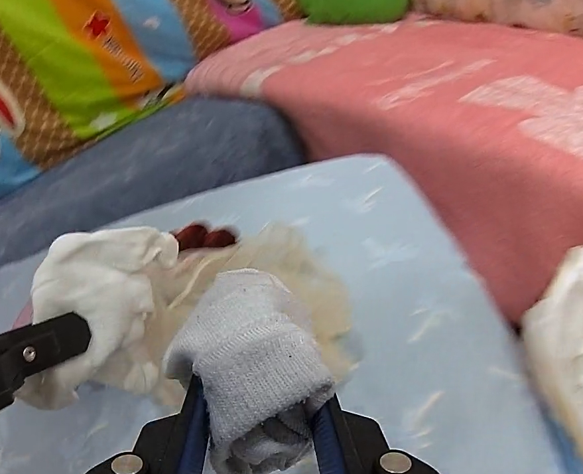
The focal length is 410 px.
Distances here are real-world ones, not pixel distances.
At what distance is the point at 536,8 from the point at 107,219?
1.120 meters

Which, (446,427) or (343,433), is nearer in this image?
(343,433)

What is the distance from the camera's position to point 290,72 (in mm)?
789

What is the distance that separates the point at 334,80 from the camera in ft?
2.240

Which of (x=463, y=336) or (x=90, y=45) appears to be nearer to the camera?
(x=463, y=336)

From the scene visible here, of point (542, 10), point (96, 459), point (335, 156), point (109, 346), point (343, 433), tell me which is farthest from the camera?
point (542, 10)

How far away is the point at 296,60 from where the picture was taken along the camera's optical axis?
87.5 cm

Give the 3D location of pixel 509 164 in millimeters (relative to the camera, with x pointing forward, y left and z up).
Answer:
(411, -244, 87)

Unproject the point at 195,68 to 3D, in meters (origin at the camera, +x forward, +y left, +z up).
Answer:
(1.077, 0.260, 0.486)

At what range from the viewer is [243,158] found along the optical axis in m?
0.814

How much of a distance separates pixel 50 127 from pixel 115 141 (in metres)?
0.178

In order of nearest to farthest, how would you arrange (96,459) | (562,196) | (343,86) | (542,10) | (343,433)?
1. (343,433)
2. (96,459)
3. (562,196)
4. (343,86)
5. (542,10)

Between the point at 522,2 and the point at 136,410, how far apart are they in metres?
1.187

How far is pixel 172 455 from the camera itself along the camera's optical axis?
0.246 ft

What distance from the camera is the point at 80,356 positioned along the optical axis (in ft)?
0.472

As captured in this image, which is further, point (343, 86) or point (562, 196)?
point (343, 86)

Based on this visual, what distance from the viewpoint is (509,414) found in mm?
218

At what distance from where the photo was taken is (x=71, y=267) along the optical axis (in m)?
0.157

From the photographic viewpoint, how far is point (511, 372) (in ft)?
0.798

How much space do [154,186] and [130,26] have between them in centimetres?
50.4

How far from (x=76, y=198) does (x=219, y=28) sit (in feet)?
2.188

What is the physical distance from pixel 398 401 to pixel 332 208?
0.807 feet

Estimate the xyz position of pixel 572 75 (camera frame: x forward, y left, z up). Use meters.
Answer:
(0.547, -0.483, 0.293)
